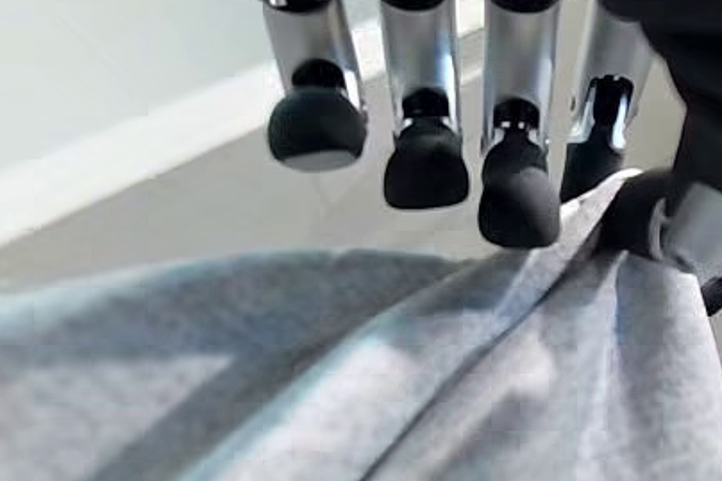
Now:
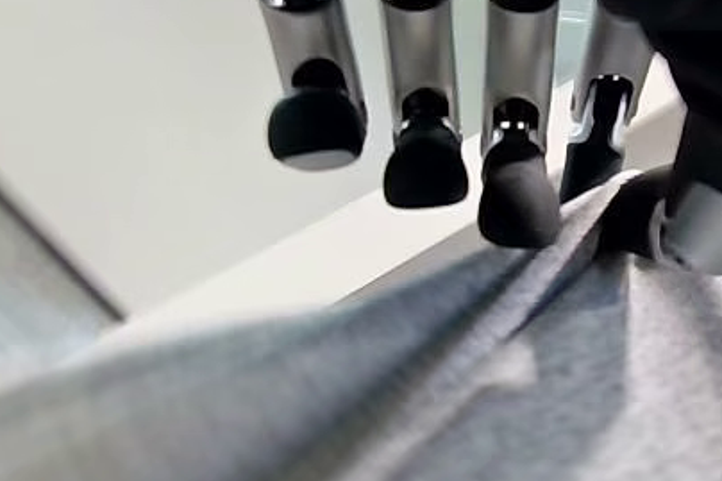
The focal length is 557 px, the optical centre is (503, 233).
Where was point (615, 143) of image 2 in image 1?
on the gripper
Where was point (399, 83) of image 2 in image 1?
on the gripper
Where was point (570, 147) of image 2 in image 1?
on the gripper
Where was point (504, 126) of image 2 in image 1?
on the gripper
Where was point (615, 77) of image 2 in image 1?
on the gripper
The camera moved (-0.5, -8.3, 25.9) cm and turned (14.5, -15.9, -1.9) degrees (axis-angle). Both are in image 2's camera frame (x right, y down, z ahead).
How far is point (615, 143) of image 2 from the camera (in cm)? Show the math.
In image 1: it moves with the camera, so can't triangulate
Estimated depth ≈ 13.4 cm
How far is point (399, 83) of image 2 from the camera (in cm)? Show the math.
In image 1: it moves with the camera, so can't triangulate
Estimated depth ≈ 13.2 cm
